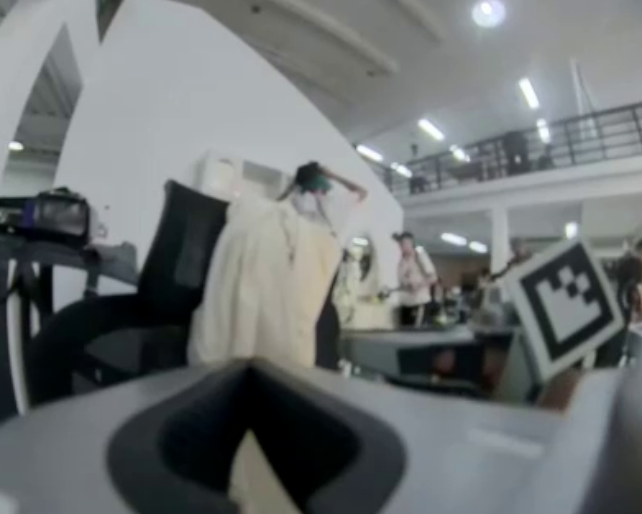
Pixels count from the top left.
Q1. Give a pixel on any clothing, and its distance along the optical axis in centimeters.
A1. x=260, y=286, 27.9 cm

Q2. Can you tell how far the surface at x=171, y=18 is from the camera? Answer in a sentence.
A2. The depth is 147.4 cm.

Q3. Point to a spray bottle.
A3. I'd need a view that shows the spray bottle, and this one doesn't.

